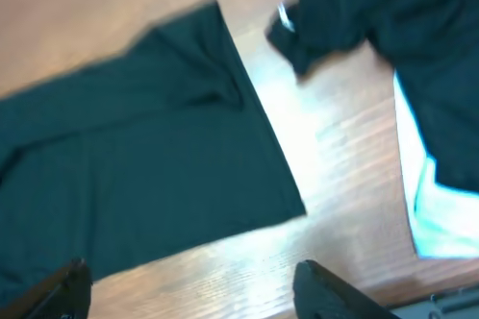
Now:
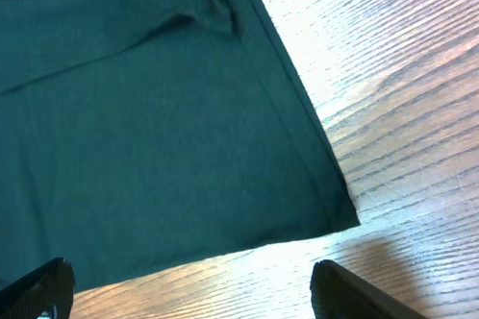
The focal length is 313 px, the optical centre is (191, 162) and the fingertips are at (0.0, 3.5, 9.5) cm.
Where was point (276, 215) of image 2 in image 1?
[256, 212]
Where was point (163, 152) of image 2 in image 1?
[189, 171]
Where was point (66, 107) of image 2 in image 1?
[131, 140]
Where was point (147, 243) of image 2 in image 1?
[168, 233]
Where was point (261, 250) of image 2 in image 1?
[245, 236]
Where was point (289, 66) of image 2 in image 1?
[270, 127]
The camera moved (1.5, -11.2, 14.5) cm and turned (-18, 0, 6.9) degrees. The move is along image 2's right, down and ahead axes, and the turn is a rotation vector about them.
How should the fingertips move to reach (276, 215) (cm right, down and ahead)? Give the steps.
Match in image 1: (256, 212)
Lens distortion: small
Without the rotation = (256, 212) rotated by (18, 0, -6.9) degrees = (256, 105)
Disparity in y = 105 − 215 = -110 px
Pixels from centre = 105 − 162 = -57 px
Depth = (focal length × move down − pixels from centre × move ahead) ÷ disparity = (313 × (-11.2) − (-57) × 14.5) ÷ (-110) = (-3505.6 − (-826.5)) ÷ (-110) = -2679.1 ÷ (-110) = 24.4 cm
Right of the camera = (x − centre x) × depth ÷ focal length = (276 − 191) × 24.4 ÷ 313 = 6.6 cm
Down from the camera = (y − centre y) × depth ÷ focal length = (215 − 162) × 24.4 ÷ 313 = 4.1 cm
From the fingertips = (right, down, depth) − fingertips = (6.6, 4.1, 24.4) − (0.0, 3.5, 9.5) = (6.6, 0.6, 14.9) cm
Is that point where the fingertips would close? no
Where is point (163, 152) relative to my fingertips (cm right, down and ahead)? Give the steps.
Match in image 1: (189, 171)
Lens distortion: small
Without the rotation = (189, 171) rotated by (18, 0, -6.9) degrees = (184, 71)
Disparity in y = 71 − 152 = -81 px
Pixels from centre = 71 − 162 = -91 px
Depth = (focal length × move down − pixels from centre × move ahead) ÷ disparity = (313 × (-11.2) − (-91) × 14.5) ÷ (-81) = (-3505.6 − (-1319.5)) ÷ (-81) = -2186.1 ÷ (-81) = 27.0 cm
Right of the camera = (x − centre x) × depth ÷ focal length = (163 − 191) × 27.0 ÷ 313 = -2.4 cm
Down from the camera = (y − centre y) × depth ÷ focal length = (152 − 162) × 27.0 ÷ 313 = -0.9 cm
From the fingertips = (right, down, depth) − fingertips = (-2.4, -0.9, 27.0) − (0.0, 3.5, 9.5) = (-2.4, -4.4, 17.5) cm
Is that point where the fingertips would close? no
